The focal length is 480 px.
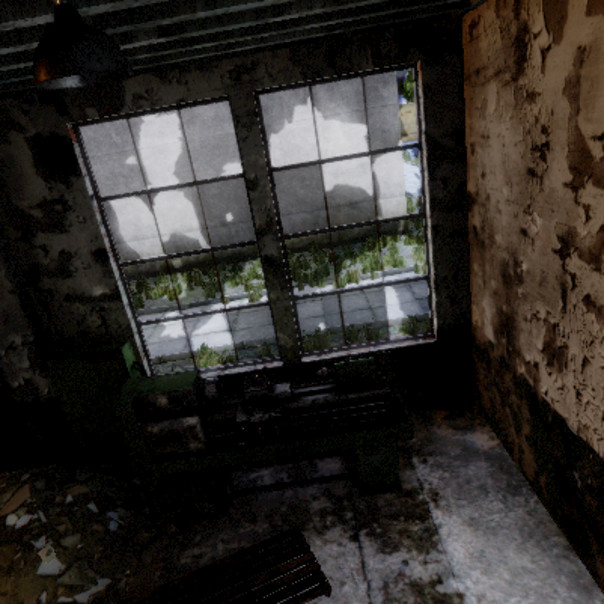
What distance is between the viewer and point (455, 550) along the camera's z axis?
4.32m

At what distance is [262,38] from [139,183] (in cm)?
1164

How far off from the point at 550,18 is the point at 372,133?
11.8 meters

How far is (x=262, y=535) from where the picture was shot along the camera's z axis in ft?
15.9

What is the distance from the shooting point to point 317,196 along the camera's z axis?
15.3 meters

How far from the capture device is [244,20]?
3446 millimetres

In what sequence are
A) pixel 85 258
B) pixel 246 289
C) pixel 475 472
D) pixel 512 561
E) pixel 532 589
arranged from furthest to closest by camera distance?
pixel 246 289, pixel 85 258, pixel 475 472, pixel 512 561, pixel 532 589

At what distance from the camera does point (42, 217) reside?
17.7 feet

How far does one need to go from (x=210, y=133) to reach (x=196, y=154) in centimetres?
75

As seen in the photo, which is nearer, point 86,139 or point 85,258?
point 85,258

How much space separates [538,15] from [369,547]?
15.1 feet

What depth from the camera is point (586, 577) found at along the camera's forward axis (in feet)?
12.8

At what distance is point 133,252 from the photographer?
15711 millimetres

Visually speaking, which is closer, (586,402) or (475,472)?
(586,402)

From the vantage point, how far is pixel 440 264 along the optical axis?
5.73 m

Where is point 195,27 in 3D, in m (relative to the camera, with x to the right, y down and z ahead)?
(-0.75, -1.91, 3.45)

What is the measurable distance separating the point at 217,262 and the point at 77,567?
39.2 feet

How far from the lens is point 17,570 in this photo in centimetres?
451

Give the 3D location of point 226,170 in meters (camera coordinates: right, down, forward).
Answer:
(-2.31, -3.99, 14.96)

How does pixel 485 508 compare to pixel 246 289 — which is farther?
pixel 246 289

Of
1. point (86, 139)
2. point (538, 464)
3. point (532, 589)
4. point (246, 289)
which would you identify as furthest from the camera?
point (86, 139)

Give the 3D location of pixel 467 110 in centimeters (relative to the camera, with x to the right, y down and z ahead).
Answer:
(172, -198, 510)

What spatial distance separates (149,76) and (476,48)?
3.21m
